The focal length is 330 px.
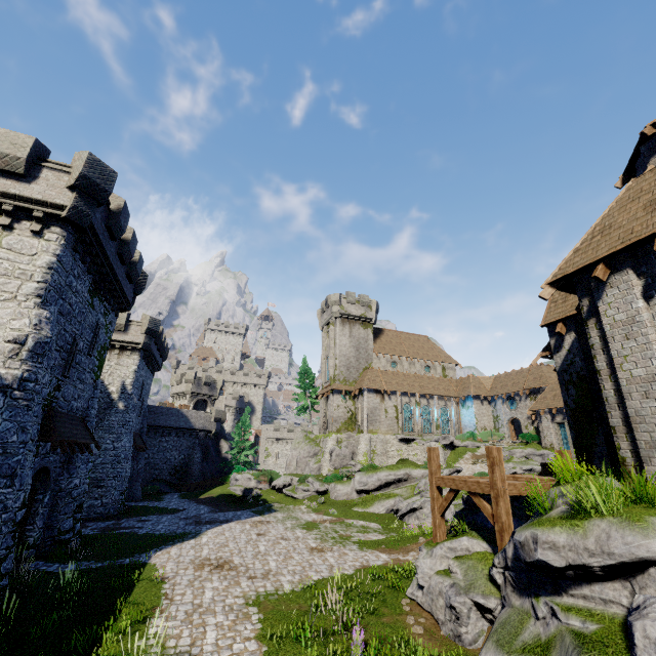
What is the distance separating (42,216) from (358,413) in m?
37.3

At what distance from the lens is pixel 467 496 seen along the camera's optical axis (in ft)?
44.1

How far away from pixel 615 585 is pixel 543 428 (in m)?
34.3

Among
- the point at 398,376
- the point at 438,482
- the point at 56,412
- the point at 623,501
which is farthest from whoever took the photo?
the point at 398,376

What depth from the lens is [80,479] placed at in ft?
58.9

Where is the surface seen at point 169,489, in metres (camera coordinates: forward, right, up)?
(42.06, -20.31, -20.70)

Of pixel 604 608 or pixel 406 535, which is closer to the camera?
pixel 604 608

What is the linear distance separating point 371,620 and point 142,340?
29.5 metres

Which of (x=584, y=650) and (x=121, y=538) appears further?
(x=121, y=538)

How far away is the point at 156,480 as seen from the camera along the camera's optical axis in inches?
1677

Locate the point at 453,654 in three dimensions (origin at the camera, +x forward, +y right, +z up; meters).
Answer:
(7.80, 2.99, -7.77)

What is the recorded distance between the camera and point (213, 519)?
2456cm

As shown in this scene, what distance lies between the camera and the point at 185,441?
46.9 m

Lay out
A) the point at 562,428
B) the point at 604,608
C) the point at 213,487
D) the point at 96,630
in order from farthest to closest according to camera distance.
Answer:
1. the point at 213,487
2. the point at 562,428
3. the point at 96,630
4. the point at 604,608

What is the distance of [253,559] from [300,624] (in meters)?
7.11

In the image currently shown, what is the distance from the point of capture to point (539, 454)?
32.1 metres

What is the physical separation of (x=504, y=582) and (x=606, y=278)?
853 centimetres

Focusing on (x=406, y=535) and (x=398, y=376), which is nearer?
(x=406, y=535)

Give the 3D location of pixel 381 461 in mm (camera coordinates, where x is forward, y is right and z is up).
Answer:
(39594, 6496, -16147)

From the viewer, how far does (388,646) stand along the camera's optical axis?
27.0ft

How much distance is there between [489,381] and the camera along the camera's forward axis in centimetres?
4738

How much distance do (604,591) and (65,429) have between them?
63.0 feet

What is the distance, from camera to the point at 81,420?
58.7 feet
